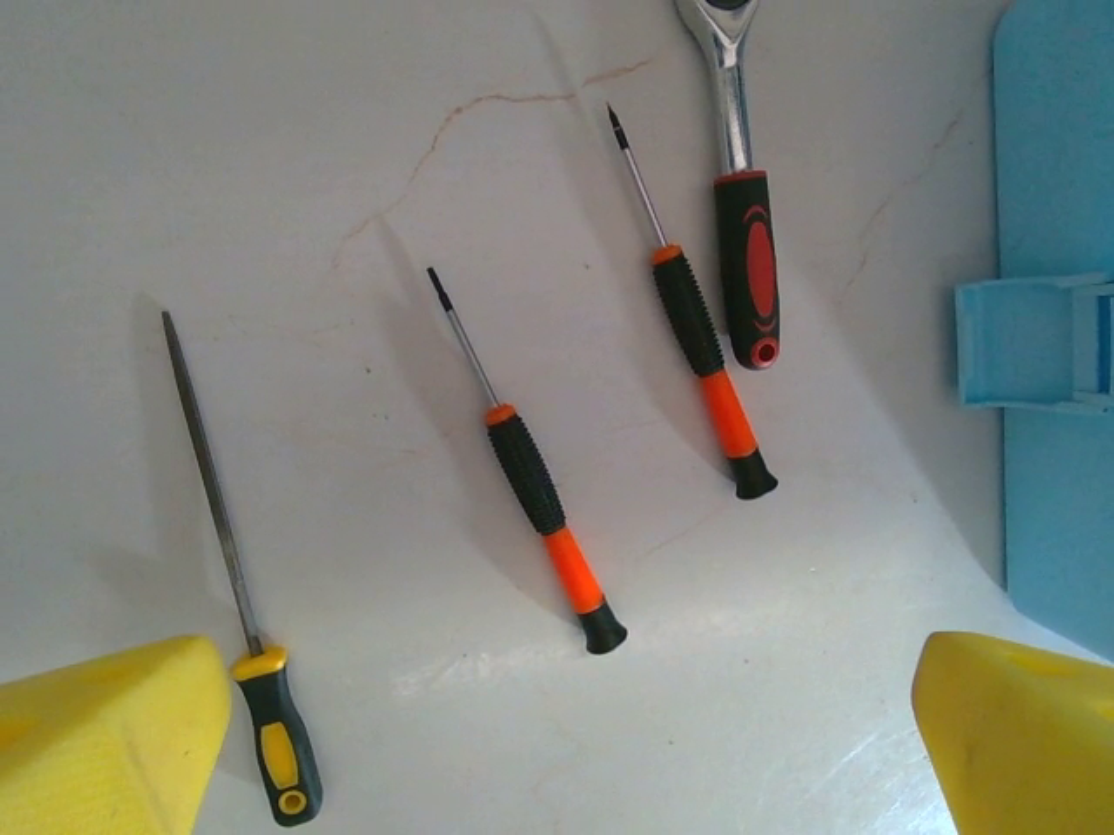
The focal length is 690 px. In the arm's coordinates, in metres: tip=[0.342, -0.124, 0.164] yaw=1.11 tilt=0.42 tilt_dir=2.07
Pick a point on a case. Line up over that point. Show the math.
Case: pixel (1062, 209)
Going straight down, the gripper lands at: (465, 476)
Offset right in the picture: about 0.203 m
Offset up in the picture: about 0.086 m
Picture right, in the arm's axes = (cos(yaw), sin(yaw)) = (cos(1.11), sin(1.11)) = (0.445, 0.896)
Picture up, in the arm's axes = (-sin(yaw), cos(yaw)) = (-0.896, 0.445)
Move = offset right * picture right + offset up * picture up = 0.203 * (0.445, 0.896) + 0.086 * (-0.896, 0.445) = (0.013, 0.220) m
Goal = tip + move = (0.342, -0.124) + (0.013, 0.220) = (0.355, 0.096) m
Distance to move = sqrt(0.013^2 + 0.220^2) = 0.220 m
Lined up already (within 0.02 m)? 0.220 >= 0.02, so no
